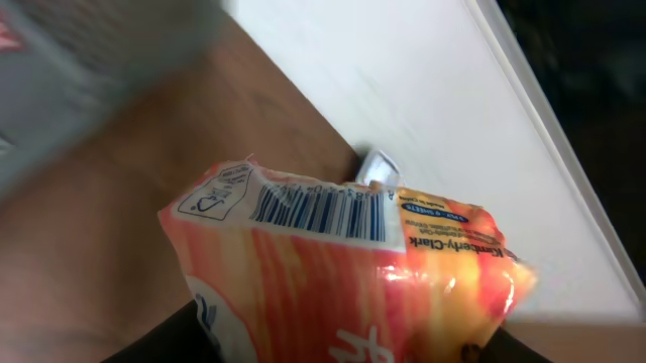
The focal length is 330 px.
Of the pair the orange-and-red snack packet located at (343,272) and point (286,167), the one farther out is point (286,167).
